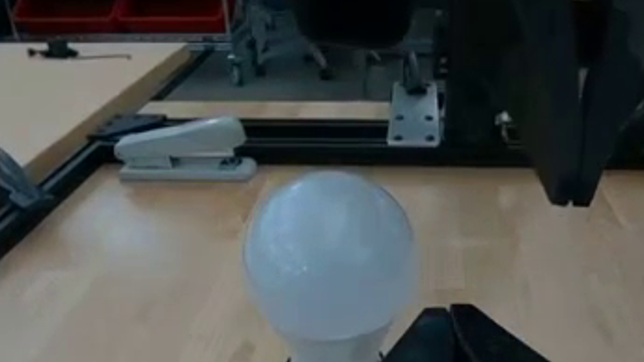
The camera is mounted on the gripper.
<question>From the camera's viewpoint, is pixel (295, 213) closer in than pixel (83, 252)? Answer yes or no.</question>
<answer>Yes.</answer>
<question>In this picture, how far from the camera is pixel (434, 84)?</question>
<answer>Around 695 mm.</answer>
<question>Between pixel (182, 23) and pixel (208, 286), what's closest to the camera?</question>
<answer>Pixel (208, 286).</answer>
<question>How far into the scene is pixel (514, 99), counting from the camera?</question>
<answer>Around 169 mm.</answer>
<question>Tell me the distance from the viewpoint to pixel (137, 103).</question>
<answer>Around 854 mm.</answer>
